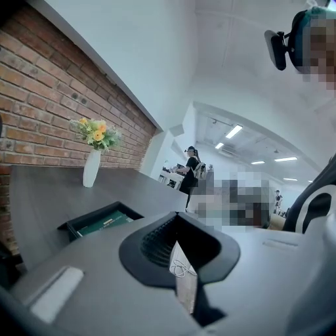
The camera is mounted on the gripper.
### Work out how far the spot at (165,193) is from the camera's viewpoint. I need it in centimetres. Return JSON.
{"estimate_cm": 90}

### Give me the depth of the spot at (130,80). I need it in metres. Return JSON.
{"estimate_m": 0.54}

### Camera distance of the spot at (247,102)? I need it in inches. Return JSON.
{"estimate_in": 46}

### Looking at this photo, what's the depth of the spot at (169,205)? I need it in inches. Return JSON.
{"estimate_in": 27}

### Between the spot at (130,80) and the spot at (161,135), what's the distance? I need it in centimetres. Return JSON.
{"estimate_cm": 91}

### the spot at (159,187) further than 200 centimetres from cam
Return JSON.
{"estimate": false}

